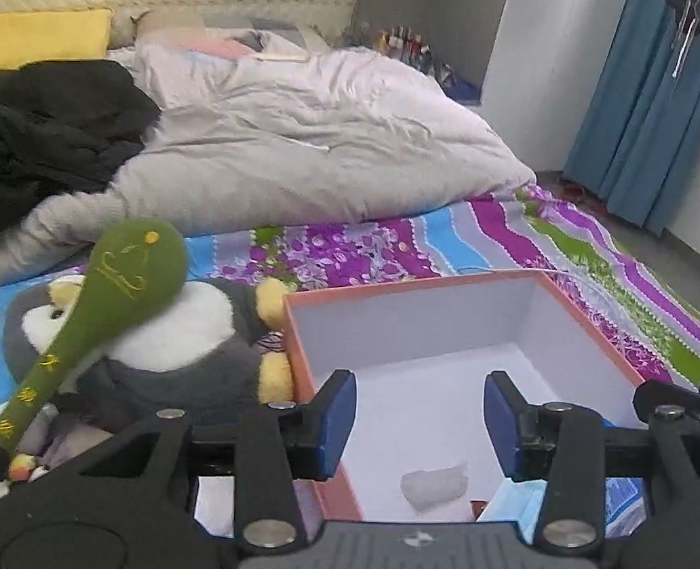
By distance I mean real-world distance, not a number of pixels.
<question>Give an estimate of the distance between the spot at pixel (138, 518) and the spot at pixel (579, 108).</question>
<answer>about 2562mm</answer>
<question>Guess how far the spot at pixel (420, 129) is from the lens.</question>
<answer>about 1060mm</answer>
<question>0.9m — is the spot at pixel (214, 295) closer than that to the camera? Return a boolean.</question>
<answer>true</answer>
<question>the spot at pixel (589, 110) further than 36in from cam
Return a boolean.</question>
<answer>true</answer>
